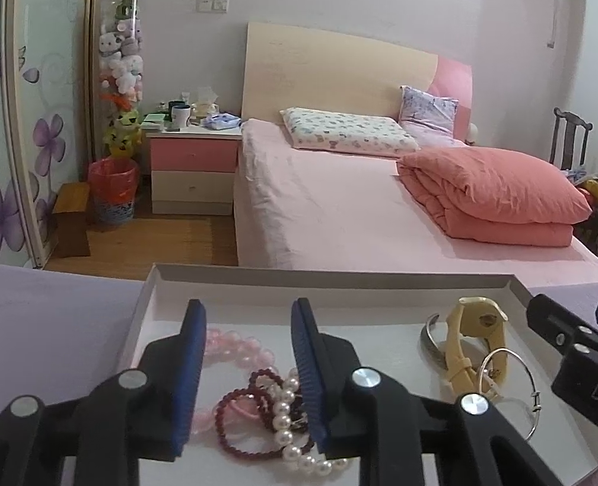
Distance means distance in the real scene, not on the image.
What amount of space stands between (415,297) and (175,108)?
175.0 cm

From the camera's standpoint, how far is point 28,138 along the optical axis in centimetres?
109.2

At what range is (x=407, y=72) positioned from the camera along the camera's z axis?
1.973 meters

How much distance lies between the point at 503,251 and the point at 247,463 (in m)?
1.213

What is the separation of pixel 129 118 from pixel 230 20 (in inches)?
30.54

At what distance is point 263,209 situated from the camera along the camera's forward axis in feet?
3.820

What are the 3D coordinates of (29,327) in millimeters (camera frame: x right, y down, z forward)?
(-191, 65, 205)

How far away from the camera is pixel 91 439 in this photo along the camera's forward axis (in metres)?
0.054

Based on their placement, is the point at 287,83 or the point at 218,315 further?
the point at 287,83

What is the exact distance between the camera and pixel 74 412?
0.210 feet

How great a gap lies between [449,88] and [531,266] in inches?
57.16

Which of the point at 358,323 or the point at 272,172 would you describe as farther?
the point at 272,172

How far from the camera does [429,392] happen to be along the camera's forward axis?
227 mm

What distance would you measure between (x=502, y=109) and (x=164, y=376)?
2885 mm

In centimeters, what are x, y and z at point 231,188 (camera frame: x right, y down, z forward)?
(-34.6, -28.0, 183.3)

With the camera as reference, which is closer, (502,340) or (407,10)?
(502,340)

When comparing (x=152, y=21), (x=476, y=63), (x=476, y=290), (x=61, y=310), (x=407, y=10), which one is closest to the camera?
(x=61, y=310)

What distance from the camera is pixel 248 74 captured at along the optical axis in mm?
1818

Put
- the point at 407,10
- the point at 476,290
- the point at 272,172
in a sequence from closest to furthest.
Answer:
1. the point at 476,290
2. the point at 272,172
3. the point at 407,10

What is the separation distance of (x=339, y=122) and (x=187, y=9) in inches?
40.80

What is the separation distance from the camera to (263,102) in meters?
1.907

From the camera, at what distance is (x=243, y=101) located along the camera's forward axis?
188.6 cm

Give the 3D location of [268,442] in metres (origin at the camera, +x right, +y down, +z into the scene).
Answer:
(-0.013, 0.110, 0.179)
